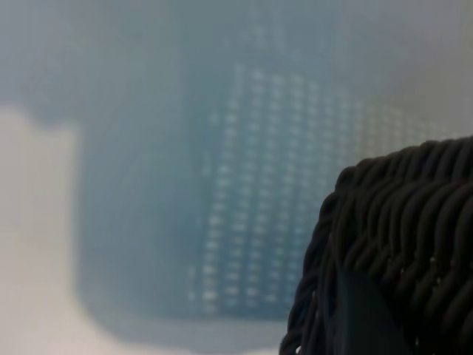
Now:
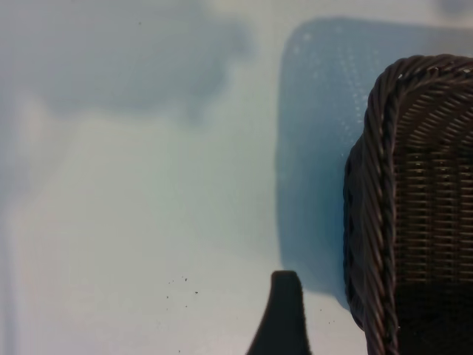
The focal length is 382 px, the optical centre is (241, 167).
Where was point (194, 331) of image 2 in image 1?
out of view
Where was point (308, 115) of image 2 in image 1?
[287, 134]
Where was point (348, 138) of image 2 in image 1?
[325, 174]
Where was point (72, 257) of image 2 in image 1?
out of view
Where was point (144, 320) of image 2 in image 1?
out of view
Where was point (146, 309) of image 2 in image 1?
out of view
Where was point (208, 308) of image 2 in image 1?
out of view
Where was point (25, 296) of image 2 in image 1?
out of view
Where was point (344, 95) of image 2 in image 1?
[332, 118]
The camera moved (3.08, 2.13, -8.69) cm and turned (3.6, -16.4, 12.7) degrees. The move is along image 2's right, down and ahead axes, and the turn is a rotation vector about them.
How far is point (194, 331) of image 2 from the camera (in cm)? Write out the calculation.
In image 1: out of view, so can't triangulate
Depth by eye ≈ 25.5 cm
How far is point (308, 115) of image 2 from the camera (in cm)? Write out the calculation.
In image 1: (287, 134)
Lens distortion: small
Without the rotation = (287, 134) rotated by (-3.6, 16.4, -12.7) degrees = (397, 134)
Shift in x = 397 - 308 = 89 px
Pixels from centre = 397 - 241 = 156 px
Depth = (focal length × move right - pixels from centre × move ahead) / shift = (382 × 3.08 - 156 × (-8.69)) / 89 = (1176.56 - (-1355.64)) / 89 = 2532.2 / 89 = 28.5 cm
